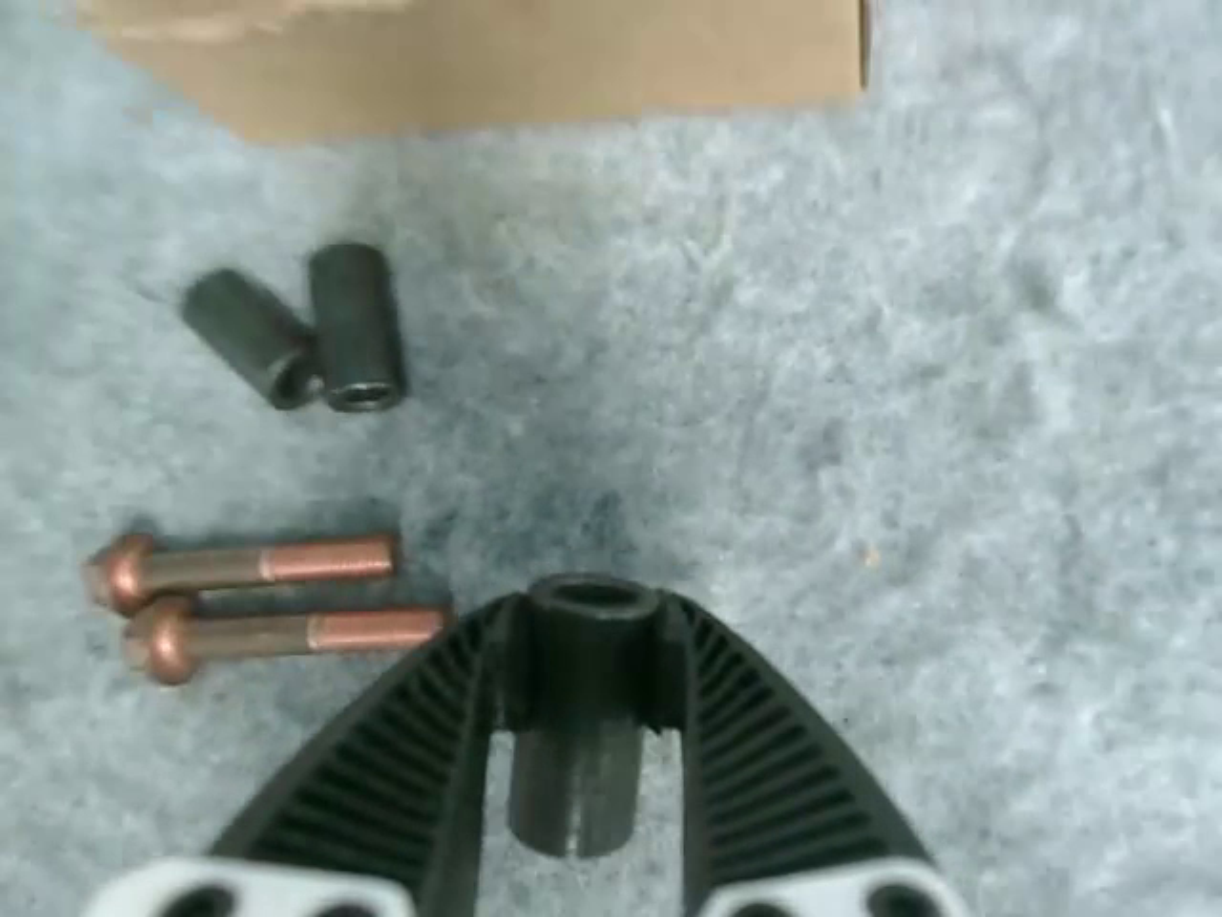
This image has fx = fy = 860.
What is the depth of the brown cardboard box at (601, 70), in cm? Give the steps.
Real size ~ 14.9 cm
Endpoints: (149, 70), (863, 70)
Size in the image = 863 - 149 = 714 px
Depth = focal length * real size / size in the image = 860 * 14.9 / 714 = 17.9 cm
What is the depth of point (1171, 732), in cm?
14.4
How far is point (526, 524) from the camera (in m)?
0.18
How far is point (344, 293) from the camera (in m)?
0.19
